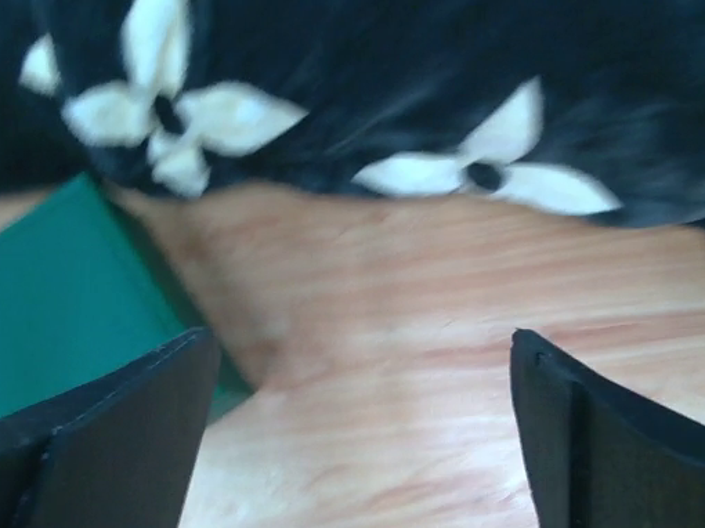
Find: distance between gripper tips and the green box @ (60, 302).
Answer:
Around 290 mm.
